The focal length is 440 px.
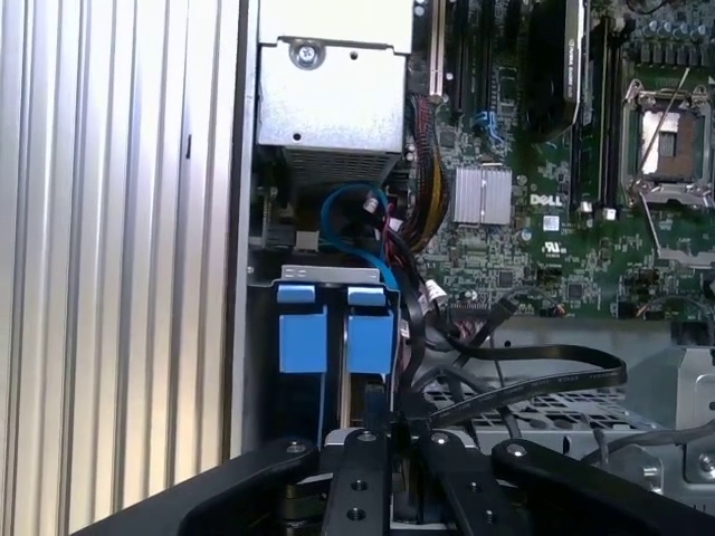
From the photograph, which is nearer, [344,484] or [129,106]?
[344,484]

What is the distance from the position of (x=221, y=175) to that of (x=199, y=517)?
0.300 m

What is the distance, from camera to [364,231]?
272mm

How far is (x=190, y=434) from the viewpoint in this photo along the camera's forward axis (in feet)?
1.127

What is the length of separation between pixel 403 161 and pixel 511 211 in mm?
92

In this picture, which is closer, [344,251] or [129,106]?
[344,251]

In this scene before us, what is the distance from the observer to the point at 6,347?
1.077ft

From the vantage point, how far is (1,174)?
0.328 meters

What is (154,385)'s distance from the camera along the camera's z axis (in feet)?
1.117

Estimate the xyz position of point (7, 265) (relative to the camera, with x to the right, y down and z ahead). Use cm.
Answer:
(-26.4, -0.6, 32.8)

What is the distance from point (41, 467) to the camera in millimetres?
332

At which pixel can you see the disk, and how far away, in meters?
(370,343), 0.199 meters

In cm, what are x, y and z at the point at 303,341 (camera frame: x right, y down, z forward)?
(-2.4, 3.0, 19.6)

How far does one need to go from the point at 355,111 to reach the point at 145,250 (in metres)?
0.229

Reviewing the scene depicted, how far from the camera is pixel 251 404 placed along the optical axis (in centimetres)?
23.4

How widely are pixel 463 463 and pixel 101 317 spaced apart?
32.3cm

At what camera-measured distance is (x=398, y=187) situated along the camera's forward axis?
324mm

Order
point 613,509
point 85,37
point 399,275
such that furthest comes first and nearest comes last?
1. point 85,37
2. point 399,275
3. point 613,509

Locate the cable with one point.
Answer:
[539,386]
